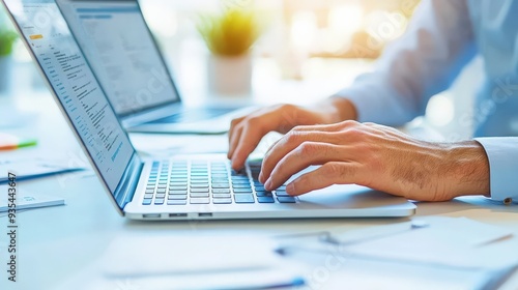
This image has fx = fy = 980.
From the green plant at (229,31) to the laptop keyboard at (208,183) it is 0.75 m.
The green plant at (229,31) has a width of 0.10 m.
Seen from the camera, the green plant at (229,31) lies at a depth of 1.59 m.
